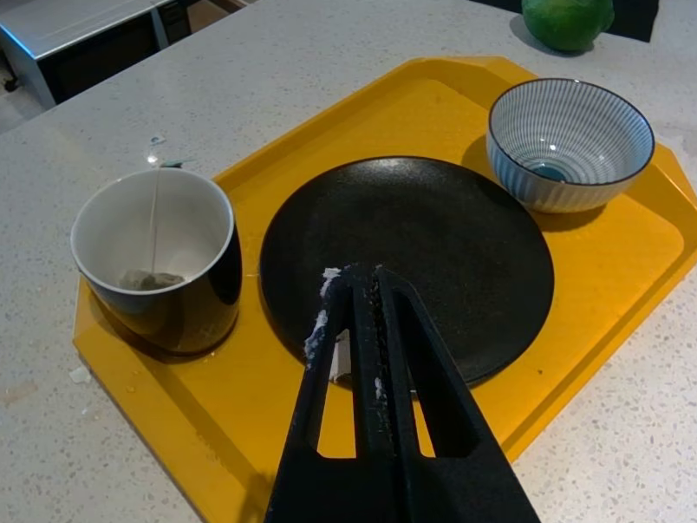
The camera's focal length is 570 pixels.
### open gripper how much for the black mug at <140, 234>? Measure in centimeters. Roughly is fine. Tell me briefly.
To grasp the black mug at <140, 234>, the gripper must open about 9 centimeters.

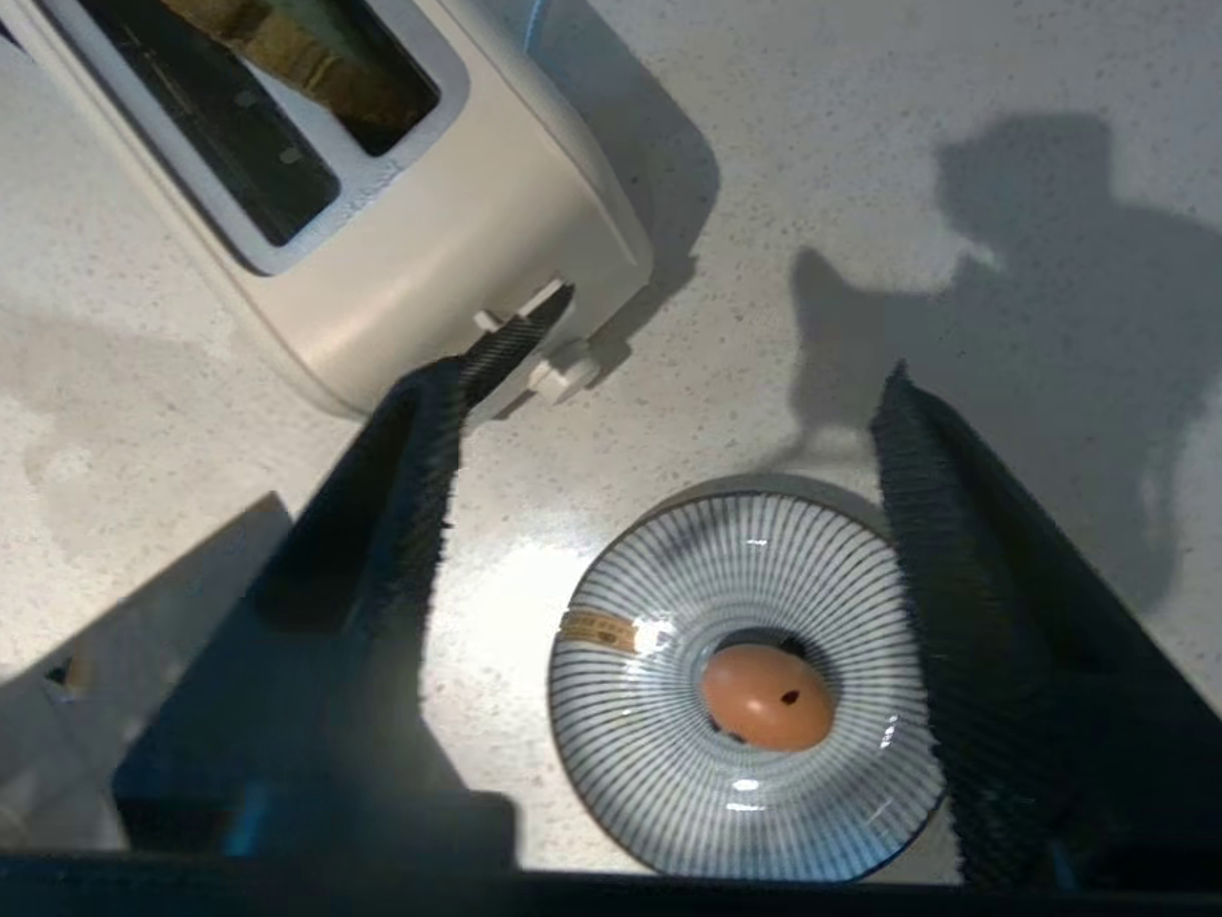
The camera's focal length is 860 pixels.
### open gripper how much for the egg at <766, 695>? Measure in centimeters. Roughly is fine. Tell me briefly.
To grasp the egg at <766, 695>, the gripper must open about 5 centimeters.

